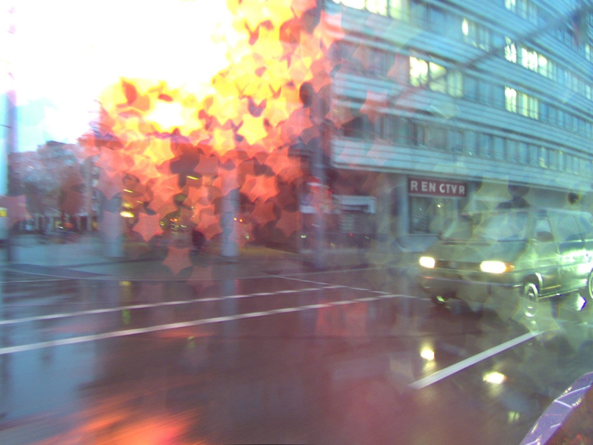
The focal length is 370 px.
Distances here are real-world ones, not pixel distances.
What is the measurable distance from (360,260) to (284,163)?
5.94 metres

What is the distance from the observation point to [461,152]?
876 inches

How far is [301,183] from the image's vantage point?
19.9 m

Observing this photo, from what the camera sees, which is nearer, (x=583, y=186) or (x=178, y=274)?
(x=178, y=274)

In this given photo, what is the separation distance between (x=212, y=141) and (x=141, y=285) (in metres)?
9.10

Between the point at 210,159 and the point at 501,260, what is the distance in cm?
1357

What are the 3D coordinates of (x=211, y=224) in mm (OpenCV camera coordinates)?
(-5214, 142, 22288)

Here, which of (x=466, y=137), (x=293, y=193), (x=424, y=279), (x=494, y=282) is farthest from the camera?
(x=466, y=137)

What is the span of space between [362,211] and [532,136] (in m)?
14.2

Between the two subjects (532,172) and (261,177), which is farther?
(532,172)

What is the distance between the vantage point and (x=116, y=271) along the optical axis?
12.5 metres

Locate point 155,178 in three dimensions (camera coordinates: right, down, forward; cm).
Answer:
(-760, -230, 1931)

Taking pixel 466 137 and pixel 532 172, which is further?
pixel 532 172

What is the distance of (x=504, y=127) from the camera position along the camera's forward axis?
2497cm

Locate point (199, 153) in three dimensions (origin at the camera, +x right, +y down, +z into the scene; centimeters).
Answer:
(-459, -313, 1701)

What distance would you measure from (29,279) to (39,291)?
2581 millimetres

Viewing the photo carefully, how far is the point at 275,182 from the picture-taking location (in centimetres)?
2228

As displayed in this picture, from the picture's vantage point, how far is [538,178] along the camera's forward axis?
26.9 m

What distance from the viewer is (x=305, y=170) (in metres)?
19.9

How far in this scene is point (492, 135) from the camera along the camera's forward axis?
2610 centimetres

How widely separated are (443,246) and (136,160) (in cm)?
1394

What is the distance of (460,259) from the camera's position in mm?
6813

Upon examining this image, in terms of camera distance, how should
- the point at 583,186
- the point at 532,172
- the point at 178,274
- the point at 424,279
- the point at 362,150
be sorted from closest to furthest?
1. the point at 424,279
2. the point at 178,274
3. the point at 362,150
4. the point at 532,172
5. the point at 583,186
